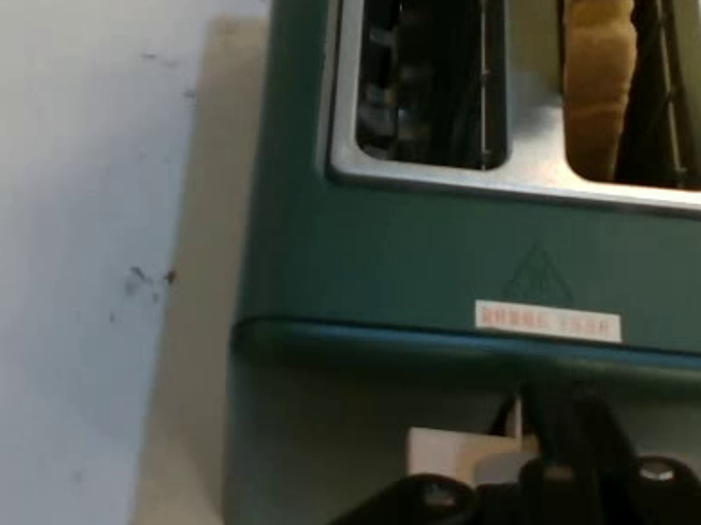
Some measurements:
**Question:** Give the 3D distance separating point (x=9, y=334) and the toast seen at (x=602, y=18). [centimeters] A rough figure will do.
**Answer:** 23 cm

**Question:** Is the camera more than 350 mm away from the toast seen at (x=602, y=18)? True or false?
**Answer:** false

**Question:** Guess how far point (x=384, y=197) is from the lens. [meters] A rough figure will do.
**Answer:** 0.23 m

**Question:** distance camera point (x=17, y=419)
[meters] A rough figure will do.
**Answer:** 0.36 m

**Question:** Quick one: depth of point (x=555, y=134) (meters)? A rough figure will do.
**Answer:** 0.24 m

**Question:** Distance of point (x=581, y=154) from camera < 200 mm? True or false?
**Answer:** false

